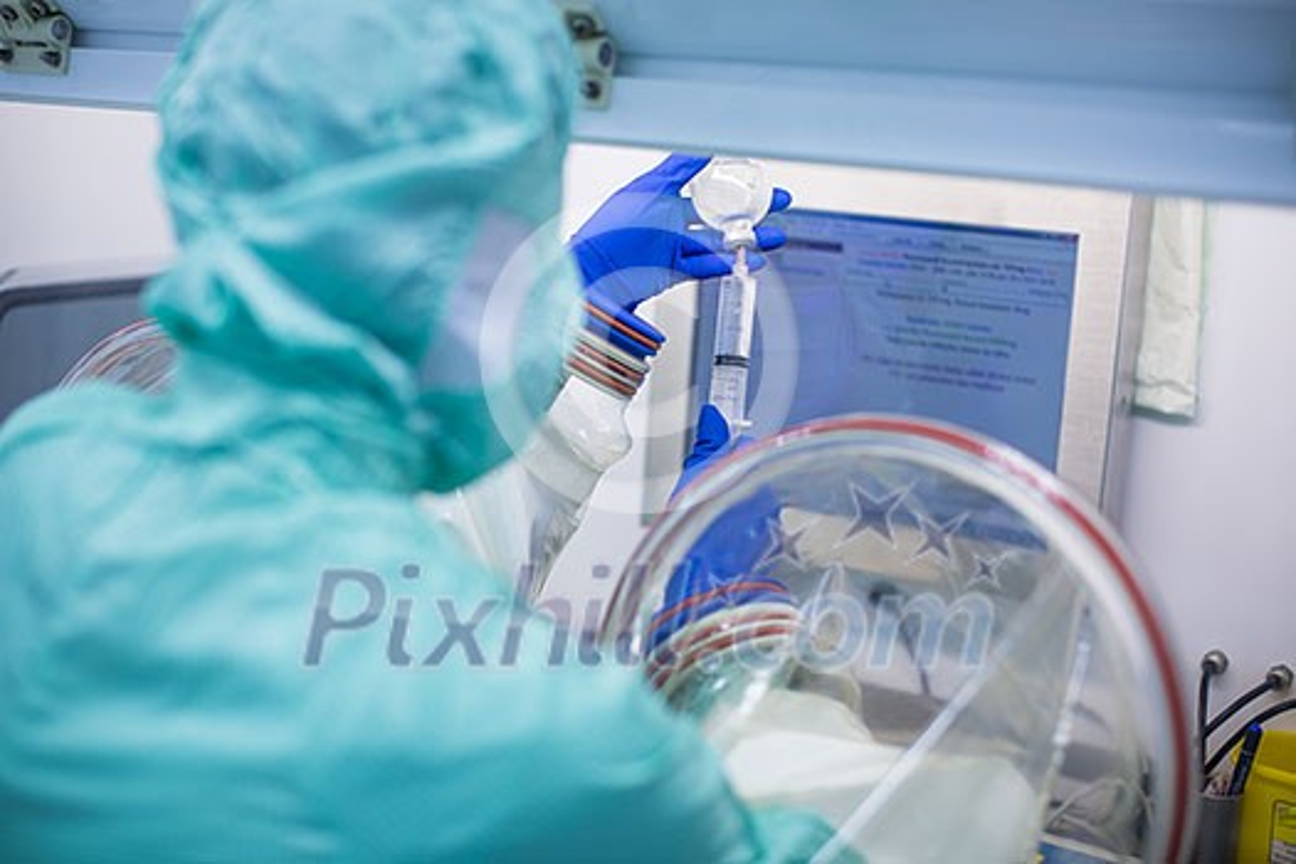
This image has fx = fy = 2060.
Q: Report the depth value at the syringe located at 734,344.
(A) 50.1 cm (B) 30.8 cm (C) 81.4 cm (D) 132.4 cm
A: D
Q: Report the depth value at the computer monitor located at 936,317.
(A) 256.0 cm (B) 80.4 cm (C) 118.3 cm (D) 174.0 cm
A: D
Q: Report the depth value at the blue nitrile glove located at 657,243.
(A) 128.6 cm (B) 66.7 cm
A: A
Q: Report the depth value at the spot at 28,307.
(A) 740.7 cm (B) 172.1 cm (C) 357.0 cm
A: B
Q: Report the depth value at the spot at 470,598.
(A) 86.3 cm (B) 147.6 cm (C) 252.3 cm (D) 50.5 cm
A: A
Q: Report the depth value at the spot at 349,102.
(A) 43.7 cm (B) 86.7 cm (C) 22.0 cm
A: B
